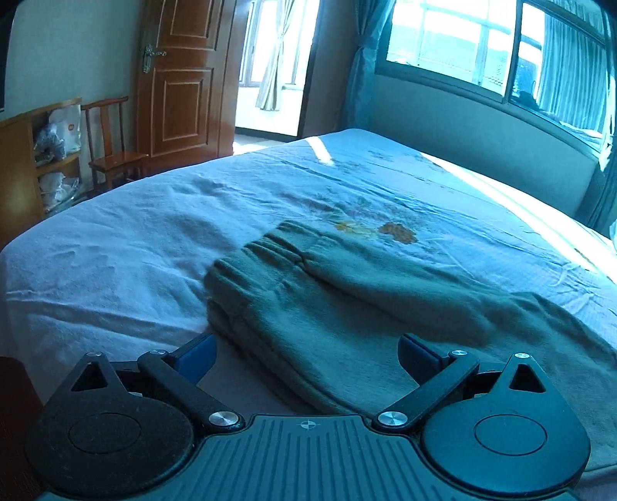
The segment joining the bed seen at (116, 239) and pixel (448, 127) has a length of 1767mm.
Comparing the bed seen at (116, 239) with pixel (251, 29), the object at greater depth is pixel (251, 29).
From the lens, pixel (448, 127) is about 1436mm away.
